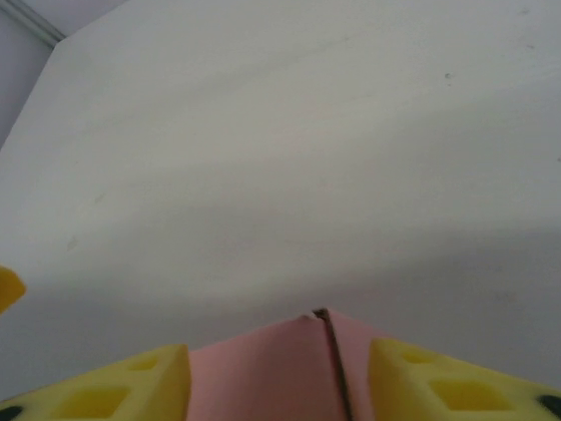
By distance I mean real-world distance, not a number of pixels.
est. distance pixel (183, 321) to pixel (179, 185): 119 millimetres
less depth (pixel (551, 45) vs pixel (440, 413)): Pixel (440, 413)
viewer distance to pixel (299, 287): 230 millimetres
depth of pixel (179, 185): 333 millimetres
